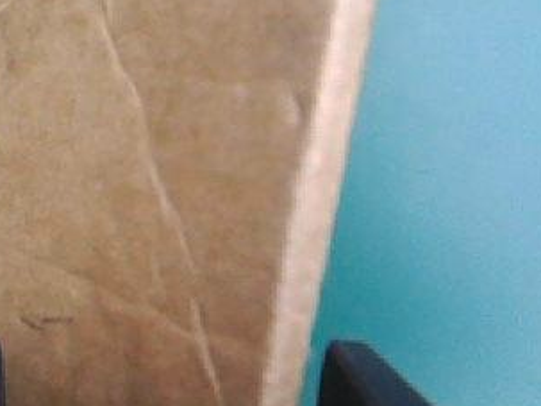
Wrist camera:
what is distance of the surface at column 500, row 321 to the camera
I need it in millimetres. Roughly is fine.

204 millimetres

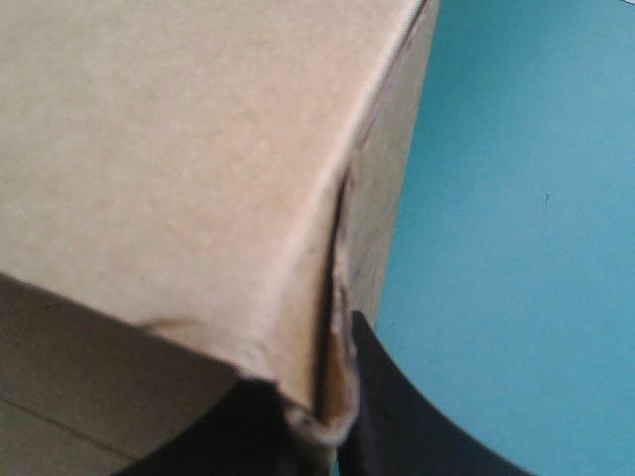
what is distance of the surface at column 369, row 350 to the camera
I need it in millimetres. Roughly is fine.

96 millimetres

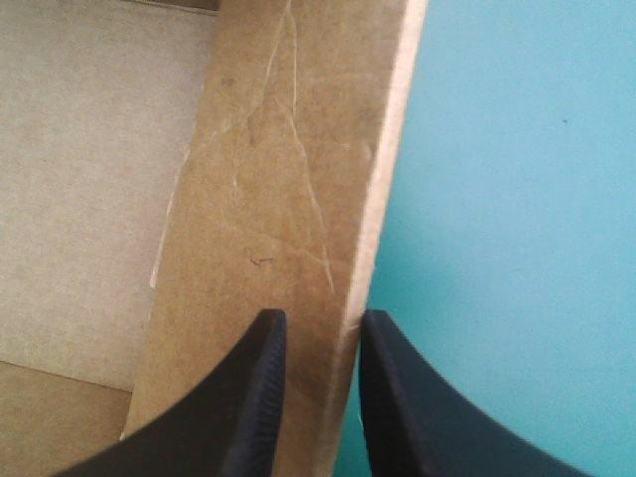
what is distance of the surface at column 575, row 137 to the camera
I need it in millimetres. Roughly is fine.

205 millimetres

